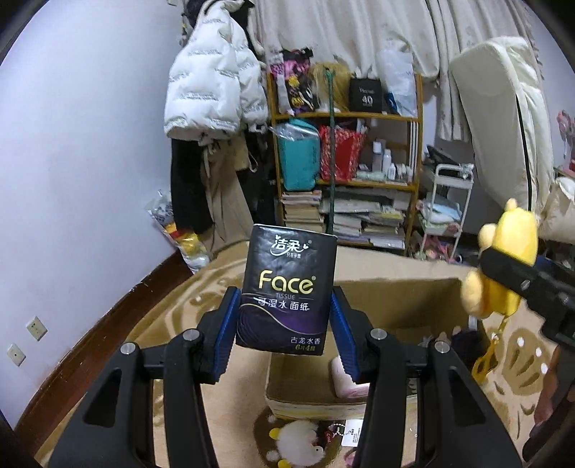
Which sits closer to the camera, point <367, 251> or point <229, 70>, in this frame?
Answer: point <367, 251>
Need depth of point <391, 125> from the camera.
Answer: 39.9 inches
How far is point <441, 145> from where the picture was taken?
Answer: 37.3 inches
From where the camera sits, does point <192, 293> lie nearer than point <411, 225>?
Answer: yes
Along the viewing direction, how far away is point <395, 72>?
Answer: 27.2 inches
What is the distance between point <391, 125> and point <411, 225>, measured point to point?
Answer: 22.0 inches
How far apart, point to point, are point <367, 251> and point <395, 72>?
Answer: 32.8 inches
